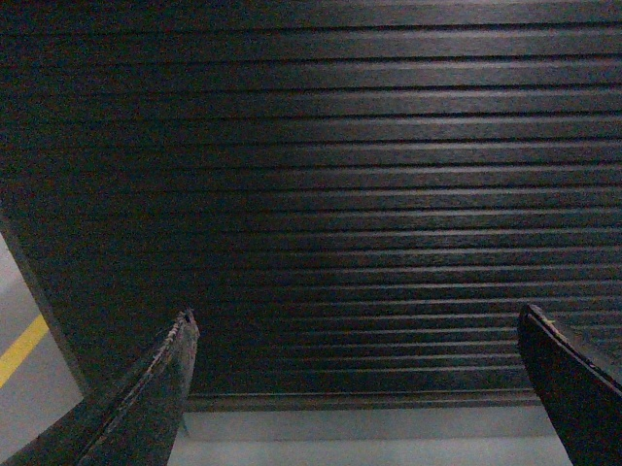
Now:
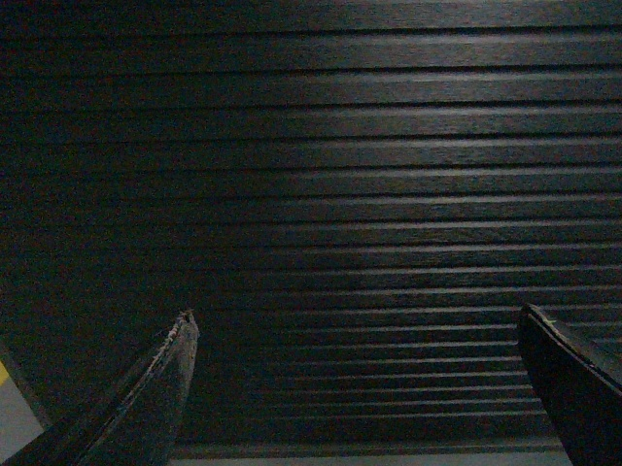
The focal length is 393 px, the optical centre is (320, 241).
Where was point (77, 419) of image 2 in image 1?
on the gripper
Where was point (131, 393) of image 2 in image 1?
on the gripper
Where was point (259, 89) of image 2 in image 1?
[271, 81]
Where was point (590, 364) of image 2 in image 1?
on the gripper
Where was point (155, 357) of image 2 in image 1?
on the gripper
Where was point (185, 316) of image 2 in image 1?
on the gripper
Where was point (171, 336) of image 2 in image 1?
on the gripper
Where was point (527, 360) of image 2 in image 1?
on the gripper
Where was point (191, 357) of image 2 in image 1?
on the gripper
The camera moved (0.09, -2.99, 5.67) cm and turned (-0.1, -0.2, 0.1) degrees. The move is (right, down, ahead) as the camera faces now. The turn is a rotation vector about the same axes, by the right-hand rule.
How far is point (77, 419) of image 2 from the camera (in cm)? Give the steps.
In image 1: it moves with the camera, so can't triangulate
Depth: about 6.7 cm
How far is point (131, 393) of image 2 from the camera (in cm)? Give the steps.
In image 1: it moves with the camera, so can't triangulate
Depth: about 7.2 cm
